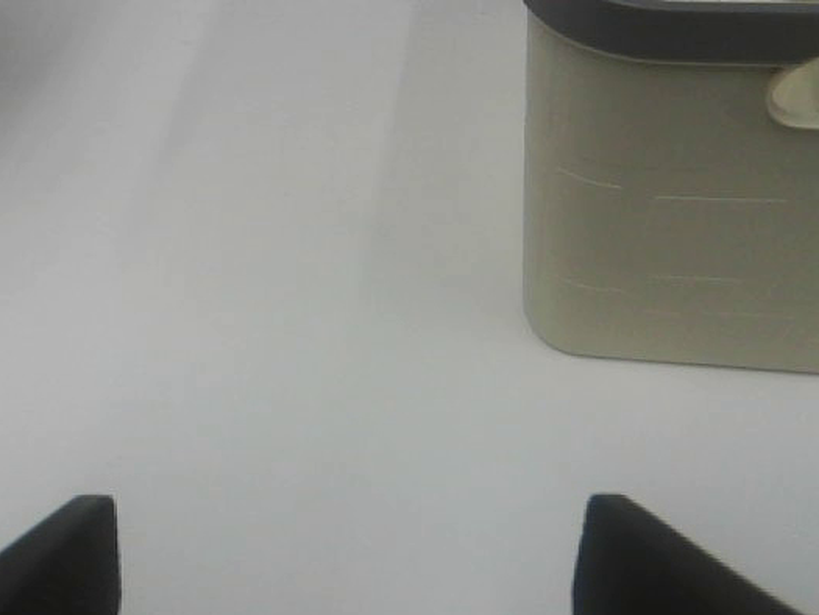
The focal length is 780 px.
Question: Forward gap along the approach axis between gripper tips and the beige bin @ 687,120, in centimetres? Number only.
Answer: 16.8

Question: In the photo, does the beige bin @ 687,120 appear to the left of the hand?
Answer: no

